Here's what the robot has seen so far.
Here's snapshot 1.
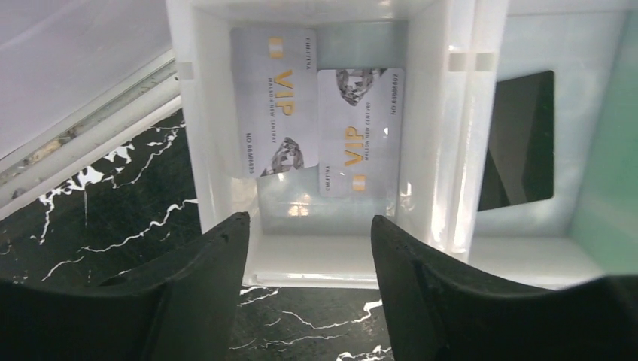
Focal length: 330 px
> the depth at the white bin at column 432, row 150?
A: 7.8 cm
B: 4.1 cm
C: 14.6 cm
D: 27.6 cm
C
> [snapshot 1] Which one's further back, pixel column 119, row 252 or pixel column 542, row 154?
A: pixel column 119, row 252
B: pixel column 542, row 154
A
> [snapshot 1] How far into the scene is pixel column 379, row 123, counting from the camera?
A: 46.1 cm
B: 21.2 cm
B
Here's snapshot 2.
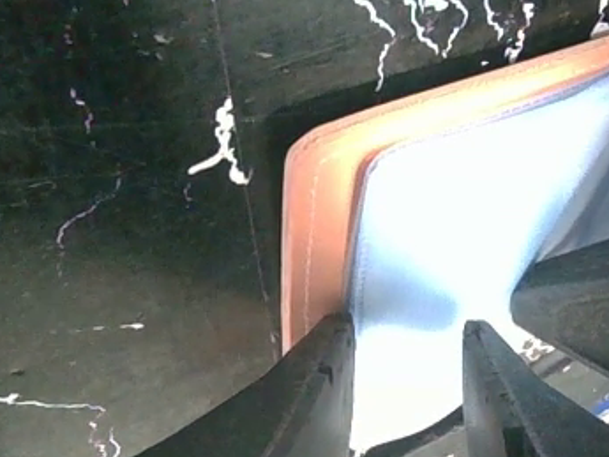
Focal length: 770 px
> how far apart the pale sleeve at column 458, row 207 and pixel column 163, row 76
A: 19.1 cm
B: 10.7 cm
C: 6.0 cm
C
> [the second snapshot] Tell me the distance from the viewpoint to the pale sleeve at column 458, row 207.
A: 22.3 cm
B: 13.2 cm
B
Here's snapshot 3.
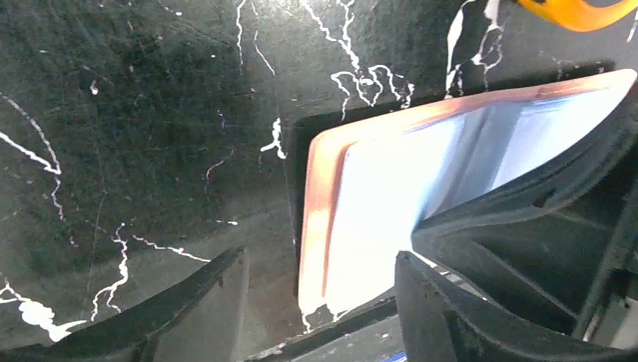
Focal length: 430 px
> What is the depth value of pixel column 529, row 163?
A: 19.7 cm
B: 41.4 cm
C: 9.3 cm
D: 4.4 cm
A
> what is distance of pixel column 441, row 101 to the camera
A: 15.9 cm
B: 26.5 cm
A
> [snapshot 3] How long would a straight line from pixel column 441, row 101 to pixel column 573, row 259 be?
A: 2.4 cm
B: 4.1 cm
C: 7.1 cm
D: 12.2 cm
C
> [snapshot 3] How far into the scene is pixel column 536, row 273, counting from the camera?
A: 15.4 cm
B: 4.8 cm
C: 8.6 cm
A
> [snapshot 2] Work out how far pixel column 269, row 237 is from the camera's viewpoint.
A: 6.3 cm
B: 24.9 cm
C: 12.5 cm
C
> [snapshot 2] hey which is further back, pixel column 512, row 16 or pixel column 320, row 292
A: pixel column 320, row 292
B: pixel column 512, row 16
A
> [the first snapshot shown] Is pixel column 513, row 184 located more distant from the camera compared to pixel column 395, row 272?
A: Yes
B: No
A
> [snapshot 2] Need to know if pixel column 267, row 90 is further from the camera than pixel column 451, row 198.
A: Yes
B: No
B
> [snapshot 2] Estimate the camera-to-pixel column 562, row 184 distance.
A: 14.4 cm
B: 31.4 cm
A
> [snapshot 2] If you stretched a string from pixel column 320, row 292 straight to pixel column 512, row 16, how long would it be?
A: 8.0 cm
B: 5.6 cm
B
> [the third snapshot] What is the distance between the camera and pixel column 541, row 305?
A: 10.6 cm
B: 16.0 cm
B
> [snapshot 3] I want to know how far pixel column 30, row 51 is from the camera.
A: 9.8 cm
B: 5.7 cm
A
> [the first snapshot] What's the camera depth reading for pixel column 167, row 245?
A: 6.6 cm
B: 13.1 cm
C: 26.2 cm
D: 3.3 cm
C
